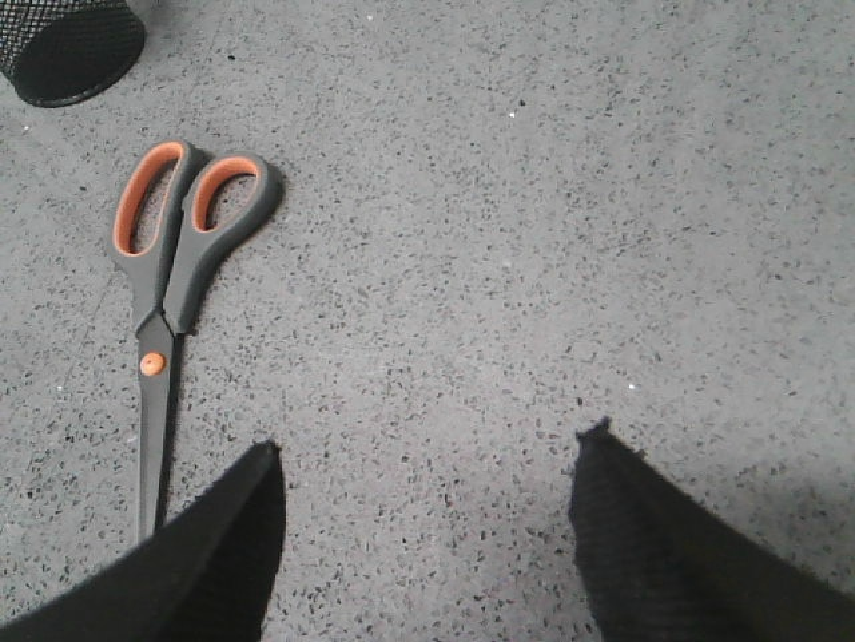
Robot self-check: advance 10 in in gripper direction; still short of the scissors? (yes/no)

No.

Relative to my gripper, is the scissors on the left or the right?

left

